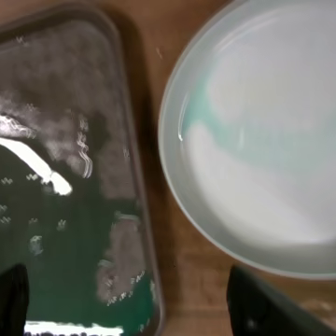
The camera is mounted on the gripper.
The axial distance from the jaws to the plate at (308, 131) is 0.13 m.
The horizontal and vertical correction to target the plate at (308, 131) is 0.12 m to the right and 0.01 m up.
